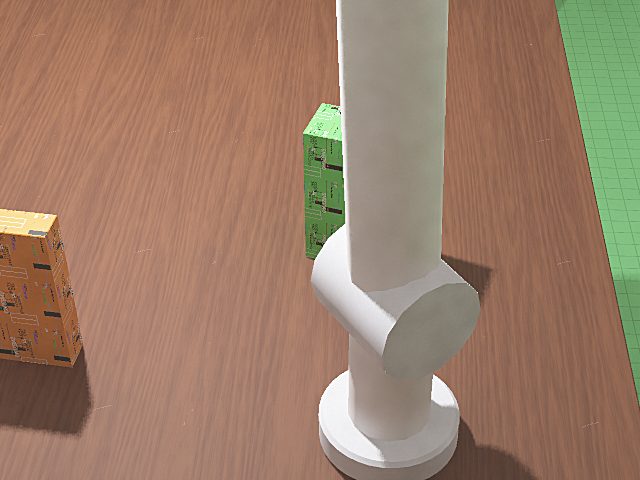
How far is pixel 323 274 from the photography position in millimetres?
1003

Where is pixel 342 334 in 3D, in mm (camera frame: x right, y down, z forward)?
(24, 101, 1231)

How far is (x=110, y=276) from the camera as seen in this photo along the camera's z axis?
1.305 meters

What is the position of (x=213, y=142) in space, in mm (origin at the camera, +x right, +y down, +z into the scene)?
(-139, -127, 1504)

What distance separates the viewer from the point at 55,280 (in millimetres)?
1123

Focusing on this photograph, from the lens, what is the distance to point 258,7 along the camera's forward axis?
177.8 centimetres

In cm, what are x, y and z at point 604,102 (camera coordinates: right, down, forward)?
(80.5, -38.9, 327.0)

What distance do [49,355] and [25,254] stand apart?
0.137m

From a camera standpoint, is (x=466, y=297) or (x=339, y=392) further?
(x=339, y=392)

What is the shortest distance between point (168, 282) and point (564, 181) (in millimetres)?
507

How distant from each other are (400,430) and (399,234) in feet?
0.782

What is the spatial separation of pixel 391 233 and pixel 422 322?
91 mm

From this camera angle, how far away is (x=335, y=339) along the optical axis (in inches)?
48.23

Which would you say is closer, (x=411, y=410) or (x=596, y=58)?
(x=411, y=410)

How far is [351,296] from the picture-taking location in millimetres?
973

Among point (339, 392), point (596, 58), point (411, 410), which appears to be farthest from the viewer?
point (596, 58)

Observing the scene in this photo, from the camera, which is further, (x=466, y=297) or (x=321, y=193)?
(x=321, y=193)

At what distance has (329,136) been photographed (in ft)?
3.971

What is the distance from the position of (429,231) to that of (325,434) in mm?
263

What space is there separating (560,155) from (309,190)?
38.6cm

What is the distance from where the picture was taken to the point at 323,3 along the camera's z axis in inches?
70.30

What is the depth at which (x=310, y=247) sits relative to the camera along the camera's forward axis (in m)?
1.316

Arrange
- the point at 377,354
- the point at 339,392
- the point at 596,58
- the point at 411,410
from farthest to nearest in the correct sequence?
the point at 596,58 → the point at 339,392 → the point at 411,410 → the point at 377,354
